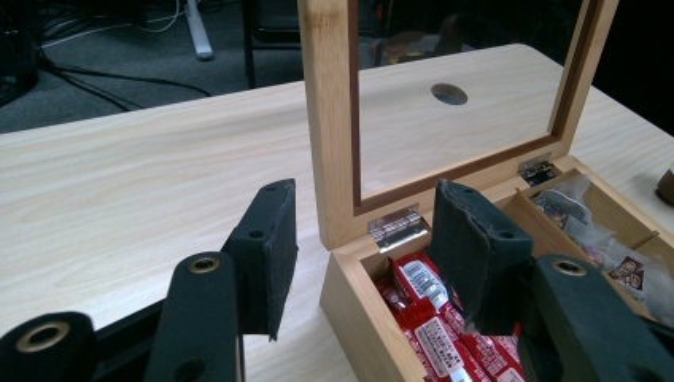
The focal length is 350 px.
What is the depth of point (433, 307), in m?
0.177
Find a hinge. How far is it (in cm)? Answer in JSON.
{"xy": [401, 226], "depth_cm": 21.6}
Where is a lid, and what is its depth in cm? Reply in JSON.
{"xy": [499, 77], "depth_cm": 22.0}
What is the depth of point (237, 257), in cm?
7.5
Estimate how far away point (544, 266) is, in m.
0.069
